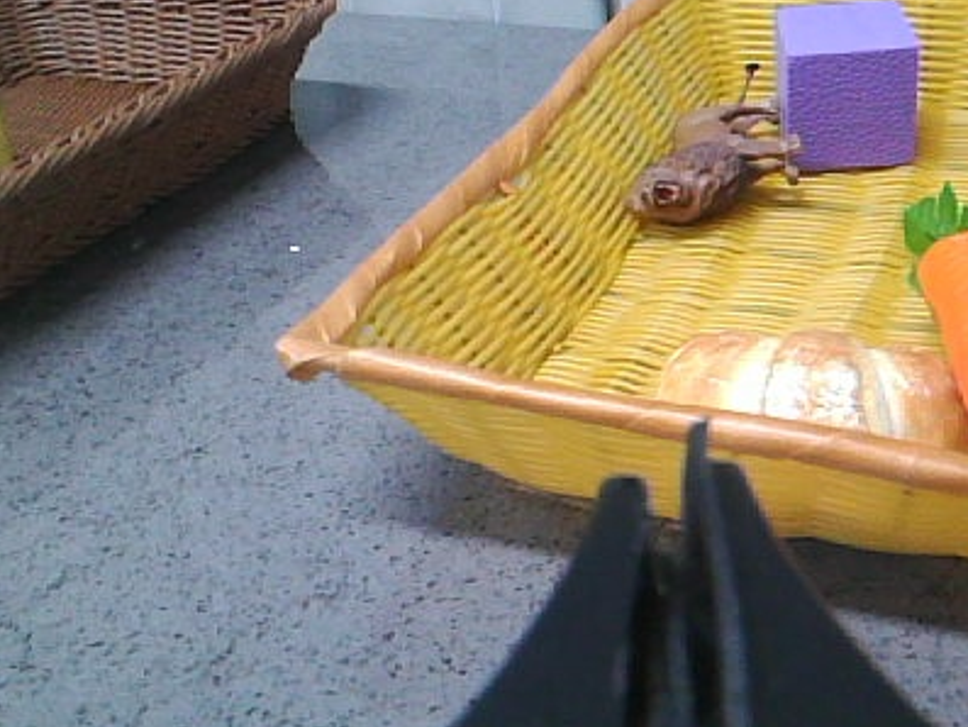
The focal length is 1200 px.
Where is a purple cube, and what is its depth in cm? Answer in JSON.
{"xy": [847, 54], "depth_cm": 53.6}
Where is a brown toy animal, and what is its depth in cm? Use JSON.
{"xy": [718, 159], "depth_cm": 52.3}
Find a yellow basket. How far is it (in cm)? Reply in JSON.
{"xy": [518, 323], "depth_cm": 44.0}
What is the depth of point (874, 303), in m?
0.47
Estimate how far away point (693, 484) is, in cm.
10.9
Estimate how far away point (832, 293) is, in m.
0.48
